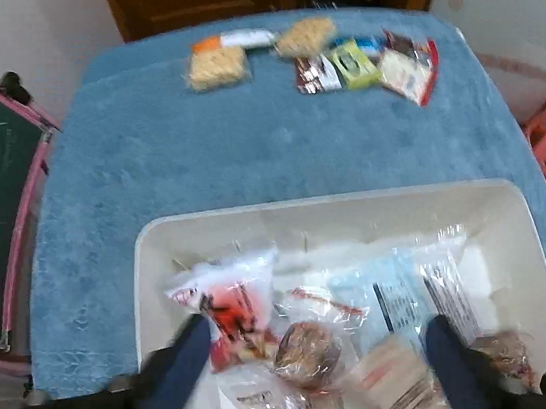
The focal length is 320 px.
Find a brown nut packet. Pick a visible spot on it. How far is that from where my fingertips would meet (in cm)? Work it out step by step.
Where the fingertips would meet: pixel (313, 318), depth ≈ 13.1 cm
Brown nut packet: pixel (307, 351), depth ≈ 22.7 cm
Forward = object depth - fingertip depth = 22.7 - 13.1 = 9.6 cm
Right of the fingertips ≈ -0.5 cm
Down from the fingertips ≈ 5.1 cm
Straight-line distance = sqrt(forward^2 + right^2 + down^2) = sqrt(9.6^2 + (-0.5)^2 + 5.1^2) = 10.9 cm
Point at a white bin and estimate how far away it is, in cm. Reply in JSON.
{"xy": [526, 215], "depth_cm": 23.0}
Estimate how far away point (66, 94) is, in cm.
89.7
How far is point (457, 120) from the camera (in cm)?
37.2
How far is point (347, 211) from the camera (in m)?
0.247
